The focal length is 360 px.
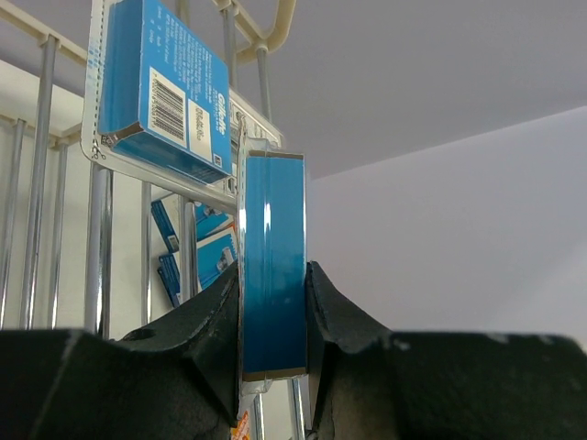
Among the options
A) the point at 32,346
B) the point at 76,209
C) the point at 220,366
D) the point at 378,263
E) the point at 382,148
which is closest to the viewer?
the point at 32,346

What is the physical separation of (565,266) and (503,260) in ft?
0.416

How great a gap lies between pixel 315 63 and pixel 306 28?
8.0cm

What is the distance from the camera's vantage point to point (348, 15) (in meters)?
0.475

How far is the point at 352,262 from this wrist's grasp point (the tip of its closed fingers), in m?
0.938

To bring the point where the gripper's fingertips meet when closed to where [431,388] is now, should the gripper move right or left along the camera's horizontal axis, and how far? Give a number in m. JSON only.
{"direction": "right", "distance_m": 0.017}

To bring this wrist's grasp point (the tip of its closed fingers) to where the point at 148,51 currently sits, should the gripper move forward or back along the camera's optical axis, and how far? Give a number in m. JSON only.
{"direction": "forward", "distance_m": 0.024}

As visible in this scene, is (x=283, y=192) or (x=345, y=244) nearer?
(x=283, y=192)

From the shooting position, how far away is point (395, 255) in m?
1.014

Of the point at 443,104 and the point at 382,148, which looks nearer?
the point at 443,104

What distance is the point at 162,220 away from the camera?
0.650 meters

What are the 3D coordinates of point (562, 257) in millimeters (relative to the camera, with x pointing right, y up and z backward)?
(644, -78, -846)

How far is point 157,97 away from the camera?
0.172 m

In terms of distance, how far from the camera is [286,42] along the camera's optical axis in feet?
1.676

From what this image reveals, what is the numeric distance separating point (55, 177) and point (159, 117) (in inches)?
17.04

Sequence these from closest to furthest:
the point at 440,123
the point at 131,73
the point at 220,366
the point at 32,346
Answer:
the point at 32,346
the point at 220,366
the point at 131,73
the point at 440,123

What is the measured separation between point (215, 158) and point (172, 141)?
34 mm

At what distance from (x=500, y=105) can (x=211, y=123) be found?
810 millimetres

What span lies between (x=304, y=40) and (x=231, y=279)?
1.596 ft

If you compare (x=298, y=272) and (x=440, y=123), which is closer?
(x=298, y=272)

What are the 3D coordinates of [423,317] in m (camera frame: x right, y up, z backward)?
(0.354, -0.251, -0.964)

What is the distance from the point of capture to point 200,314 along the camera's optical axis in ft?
0.283

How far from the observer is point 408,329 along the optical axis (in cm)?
97.7

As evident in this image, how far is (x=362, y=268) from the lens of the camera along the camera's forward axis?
3.447 ft

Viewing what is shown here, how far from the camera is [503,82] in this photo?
2.308ft

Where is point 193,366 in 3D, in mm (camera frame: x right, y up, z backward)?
(-17, -24, -62)

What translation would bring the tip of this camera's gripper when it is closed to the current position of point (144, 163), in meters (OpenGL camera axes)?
(-0.069, 0.048, -0.031)
